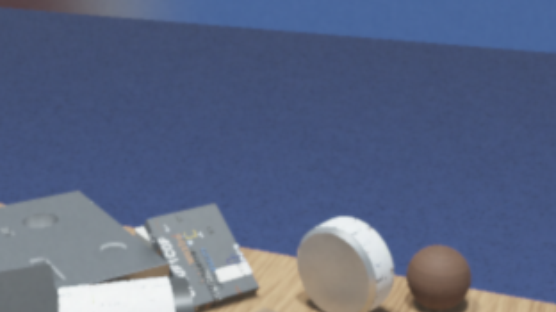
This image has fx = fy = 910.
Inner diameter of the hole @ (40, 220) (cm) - 3.5 cm
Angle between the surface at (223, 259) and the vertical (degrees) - 54°
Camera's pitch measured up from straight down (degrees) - 71°
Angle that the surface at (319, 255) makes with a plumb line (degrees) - 0°
